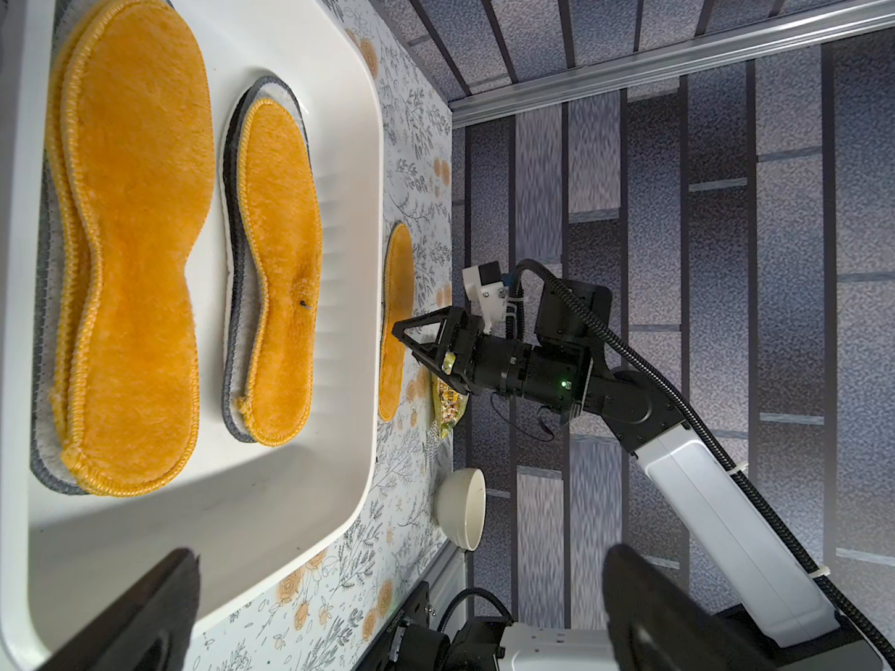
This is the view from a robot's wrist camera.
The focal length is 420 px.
Operator: In this picture, the insole seen at x=136, y=119 is left of the gripper or right?
Robot: left
Operator: If the gripper moves 20 in in the direction it points, is it still short of the insole seen at x=136, y=119, or not? (Y/N)
Robot: N
